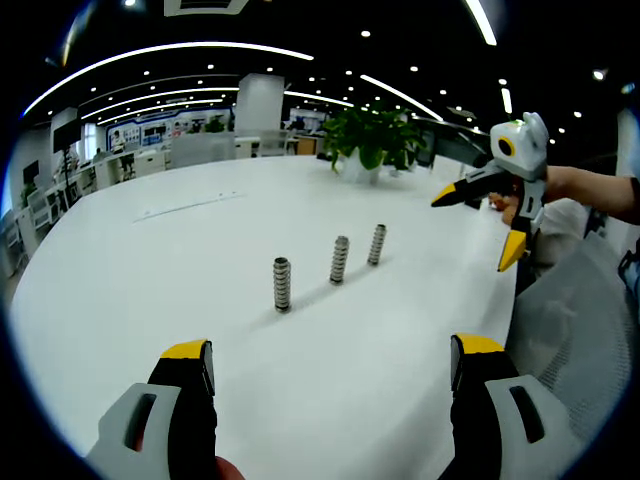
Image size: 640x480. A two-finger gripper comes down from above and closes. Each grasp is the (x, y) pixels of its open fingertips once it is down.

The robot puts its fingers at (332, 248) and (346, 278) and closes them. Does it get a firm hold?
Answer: Yes

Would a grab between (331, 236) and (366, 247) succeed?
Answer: No

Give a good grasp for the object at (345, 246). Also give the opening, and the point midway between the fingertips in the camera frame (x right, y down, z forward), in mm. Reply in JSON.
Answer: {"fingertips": [[321, 260], [355, 263]], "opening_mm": 39, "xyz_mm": [11, 22, 239]}

